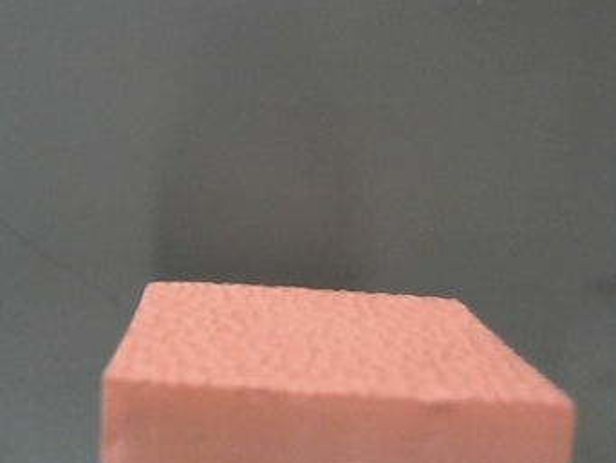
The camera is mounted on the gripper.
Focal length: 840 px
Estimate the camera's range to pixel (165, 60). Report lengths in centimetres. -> 17.6
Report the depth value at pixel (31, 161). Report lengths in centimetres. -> 17.6
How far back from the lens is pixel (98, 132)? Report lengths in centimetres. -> 17.7
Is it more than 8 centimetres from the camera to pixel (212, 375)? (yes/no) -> yes
